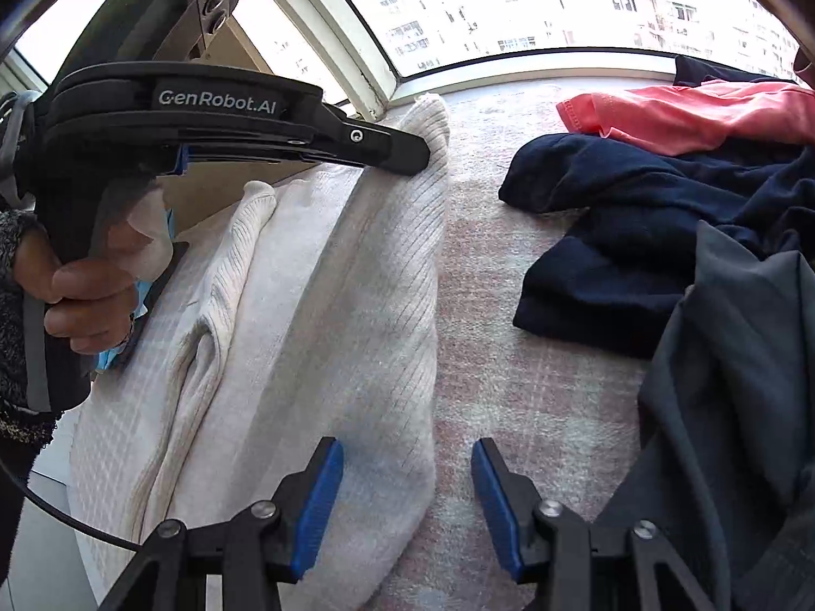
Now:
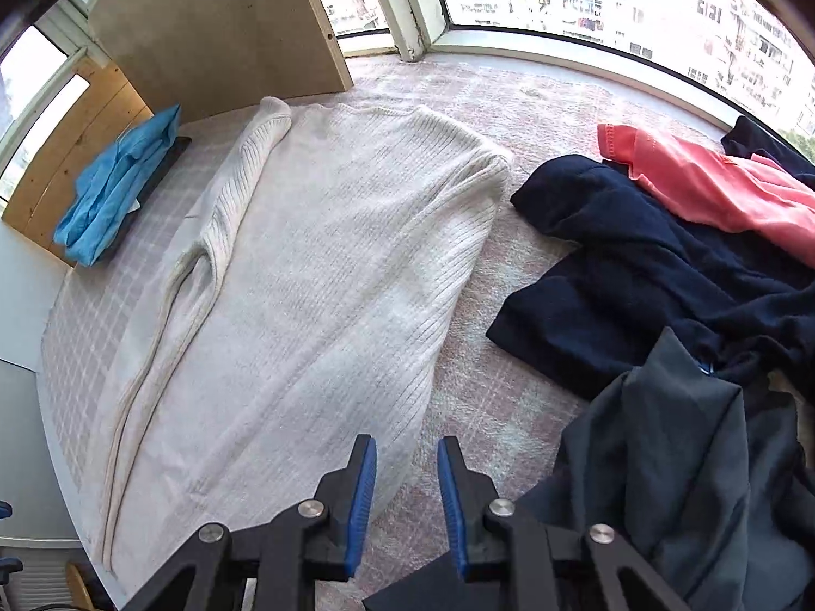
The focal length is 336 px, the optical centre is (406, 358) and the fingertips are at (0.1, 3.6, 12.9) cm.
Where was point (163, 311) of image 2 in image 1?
[172, 395]
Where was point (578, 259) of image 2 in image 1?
[583, 222]
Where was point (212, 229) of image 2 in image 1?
[211, 305]
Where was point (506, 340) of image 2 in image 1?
[536, 319]
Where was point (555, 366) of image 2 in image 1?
[600, 329]
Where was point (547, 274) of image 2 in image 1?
[557, 243]
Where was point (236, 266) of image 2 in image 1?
[240, 338]
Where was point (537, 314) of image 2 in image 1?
[560, 277]
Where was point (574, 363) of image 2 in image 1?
[620, 314]
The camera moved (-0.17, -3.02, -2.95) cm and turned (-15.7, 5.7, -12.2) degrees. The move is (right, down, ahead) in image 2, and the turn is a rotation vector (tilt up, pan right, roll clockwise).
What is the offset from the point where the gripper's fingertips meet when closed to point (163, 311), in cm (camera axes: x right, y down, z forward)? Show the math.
In image 1: (172, 395)
Lens distortion: too large to triangulate
Depth ≈ 22.6 cm
Right of the camera ≈ -20.4 cm
Down from the camera ≈ -4.0 cm
From the fingertips = (right, down, depth) - fingertips = (-20.4, -4.0, 22.6) - (0.1, 3.6, 12.9) = (-20.5, -7.6, 9.7) cm
Is that point where the fingertips would close? no
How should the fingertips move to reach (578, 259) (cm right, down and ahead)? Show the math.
In image 1: (583, 222)
Lens distortion: large, but it mostly cancels out here
Without the rotation = (583, 222) rotated by (15.7, -5.7, 12.2) degrees = (601, 155)
Disparity in y = 155 - 259 = -104 px
Pixels from centre = 155 - 358 = -203 px
Depth = (focal length * move down - pixels from centre * move ahead) / disparity = (336 * (-3.02) - (-203) * (-2.95)) / (-104) = (-1014.72 - 598.85) / (-104) = -1613.57 / (-104) = 15.5 cm
Right of the camera ≈ 9.1 cm
Down from the camera ≈ -5.3 cm
From the fingertips = (right, down, depth) - fingertips = (9.1, -5.3, 15.5) - (0.1, 3.6, 12.9) = (9.0, -8.9, 2.6) cm
Is that point where the fingertips would close? no
